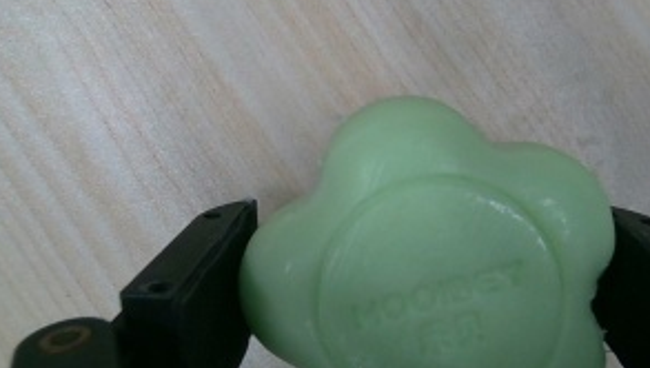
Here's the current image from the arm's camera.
**Do you think the surface at (167, 78) or the pale green flower-shaped soap at (433, 284) is closer to the camera?**
the pale green flower-shaped soap at (433, 284)

**By how much does the camera's distance to the surface at (52, 114) exceed its distance to the surface at (158, 346) in centimeters?**
4.7 cm

**Estimate the distance from the camera to the surface at (327, 41). (Unit: centimeters)**
10.7 cm

**distance from the surface at (52, 114) to the pale green flower-shaped soap at (433, 284) in centimeters?**
9.2 cm

**Please determine whether the surface at (580, 366) is closer to the camera than the surface at (61, 313). True or false?**
true

**Say whether the surface at (637, 98) is located less than 23 cm from the camera that shot this. True or false?**
true

